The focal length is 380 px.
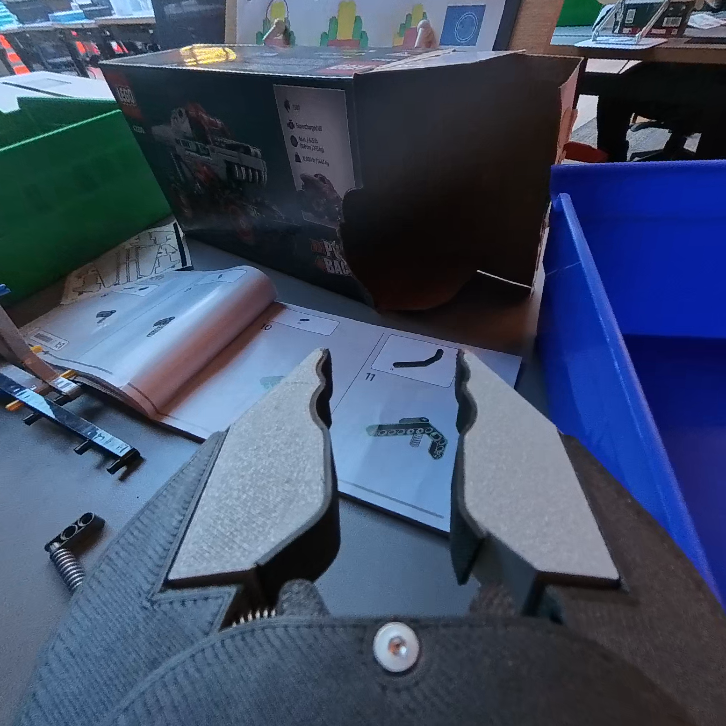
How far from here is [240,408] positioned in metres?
0.238

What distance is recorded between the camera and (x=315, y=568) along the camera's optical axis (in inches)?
2.81

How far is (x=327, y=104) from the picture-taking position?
0.713ft

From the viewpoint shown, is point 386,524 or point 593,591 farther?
point 386,524

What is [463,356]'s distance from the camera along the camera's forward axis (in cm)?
12.5

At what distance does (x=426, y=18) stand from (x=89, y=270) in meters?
0.370

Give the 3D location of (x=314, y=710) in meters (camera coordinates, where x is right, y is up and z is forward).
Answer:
(-0.005, -0.041, 0.042)

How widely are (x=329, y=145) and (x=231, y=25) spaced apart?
311 mm

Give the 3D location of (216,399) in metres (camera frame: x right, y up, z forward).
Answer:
(-0.090, -0.025, 0.245)

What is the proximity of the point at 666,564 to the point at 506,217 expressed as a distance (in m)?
0.235

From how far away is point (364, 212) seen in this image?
250 mm

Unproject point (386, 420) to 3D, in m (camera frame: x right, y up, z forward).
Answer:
(0.015, -0.034, 0.217)

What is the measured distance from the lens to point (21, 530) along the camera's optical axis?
0.202 m

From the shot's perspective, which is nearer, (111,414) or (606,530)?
(606,530)

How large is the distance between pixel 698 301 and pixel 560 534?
23.7 cm

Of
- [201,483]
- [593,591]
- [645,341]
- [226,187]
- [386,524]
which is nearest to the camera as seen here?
[593,591]

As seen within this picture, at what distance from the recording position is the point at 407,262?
28.6cm

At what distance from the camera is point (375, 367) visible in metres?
0.250

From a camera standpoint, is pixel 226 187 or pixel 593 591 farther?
pixel 226 187

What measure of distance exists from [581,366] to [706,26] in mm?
1812

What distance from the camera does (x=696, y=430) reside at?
0.184m

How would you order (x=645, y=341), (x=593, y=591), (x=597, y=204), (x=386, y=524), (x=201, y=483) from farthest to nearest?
(x=645, y=341), (x=597, y=204), (x=386, y=524), (x=201, y=483), (x=593, y=591)

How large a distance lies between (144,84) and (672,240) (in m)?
0.376
